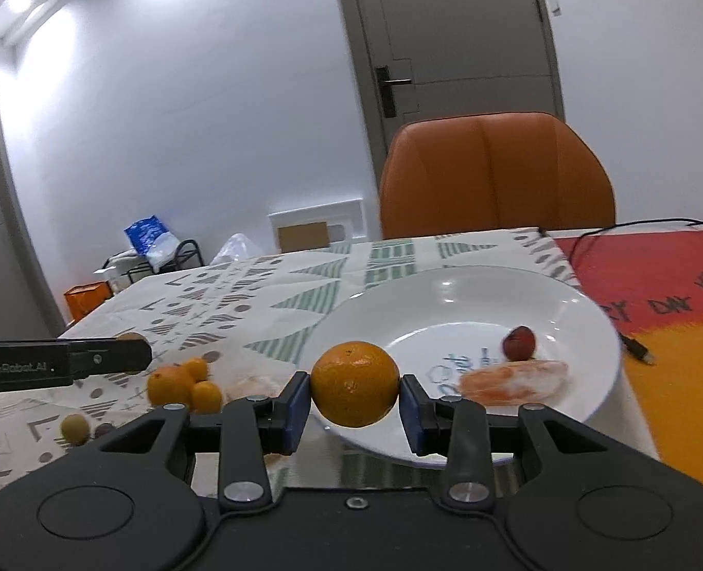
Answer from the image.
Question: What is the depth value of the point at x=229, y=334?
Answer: about 0.36 metres

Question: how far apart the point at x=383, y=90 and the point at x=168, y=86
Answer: about 1.11 metres

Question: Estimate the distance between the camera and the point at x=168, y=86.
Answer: about 1.63 metres

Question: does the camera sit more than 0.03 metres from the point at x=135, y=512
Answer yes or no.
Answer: yes

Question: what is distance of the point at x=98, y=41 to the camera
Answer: about 1.54 metres

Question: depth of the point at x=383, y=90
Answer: about 1.51 metres

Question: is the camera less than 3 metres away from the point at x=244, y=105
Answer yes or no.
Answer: yes

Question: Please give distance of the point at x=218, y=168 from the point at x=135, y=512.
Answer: about 1.96 metres

